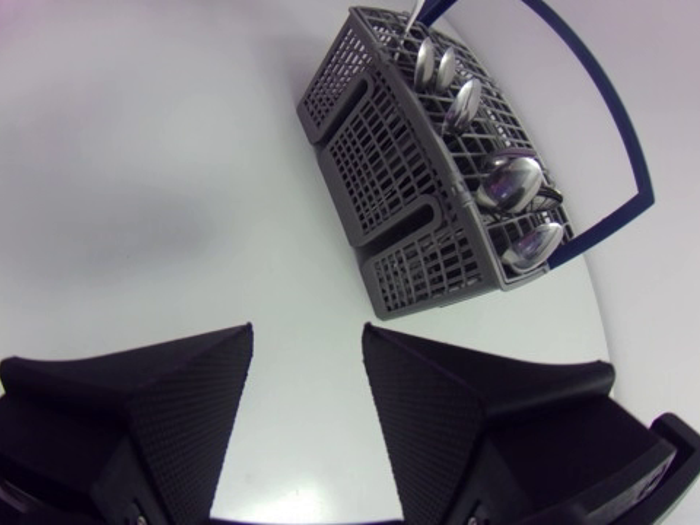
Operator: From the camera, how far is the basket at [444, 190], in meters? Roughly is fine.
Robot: 0.18
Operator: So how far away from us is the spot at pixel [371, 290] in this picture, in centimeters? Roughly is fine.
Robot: 26
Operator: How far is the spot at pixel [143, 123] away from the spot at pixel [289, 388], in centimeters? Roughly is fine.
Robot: 23
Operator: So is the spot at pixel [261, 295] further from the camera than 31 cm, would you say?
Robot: No
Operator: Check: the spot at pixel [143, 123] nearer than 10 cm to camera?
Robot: No
